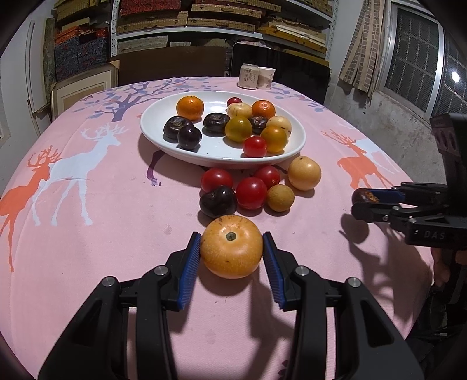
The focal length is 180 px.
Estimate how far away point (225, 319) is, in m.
0.102
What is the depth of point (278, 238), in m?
0.156
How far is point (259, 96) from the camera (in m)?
0.489
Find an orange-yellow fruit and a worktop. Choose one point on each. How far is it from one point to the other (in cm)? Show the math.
Orange-yellow fruit: at (231, 247), depth ≈ 10.4 cm
Worktop: at (117, 219), depth ≈ 14.4 cm
Offset across the image ≈ 10.8 cm
Depth offset = 14.4 - 10.4 = 4.0 cm
Distance = sqrt(offset across the image^2 + depth offset^2) = sqrt(10.8^2 + 4.0^2) = 11.5 cm
